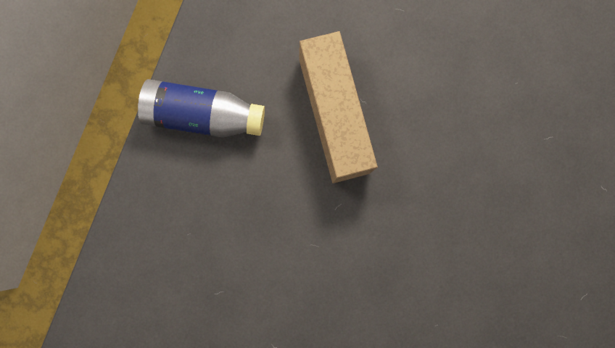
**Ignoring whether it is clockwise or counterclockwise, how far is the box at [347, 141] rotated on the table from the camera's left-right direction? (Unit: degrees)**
Around 75 deg.

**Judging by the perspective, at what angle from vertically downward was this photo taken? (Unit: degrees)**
Around 6 deg.

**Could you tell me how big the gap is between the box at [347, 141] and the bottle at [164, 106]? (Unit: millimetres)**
Around 48 mm.

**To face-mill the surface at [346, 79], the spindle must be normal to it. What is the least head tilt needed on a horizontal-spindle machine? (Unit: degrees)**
Around 90 deg.

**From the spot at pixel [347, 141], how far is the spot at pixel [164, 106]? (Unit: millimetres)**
Around 179 mm.

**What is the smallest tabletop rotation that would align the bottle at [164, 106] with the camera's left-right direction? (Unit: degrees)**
Around 9 deg.

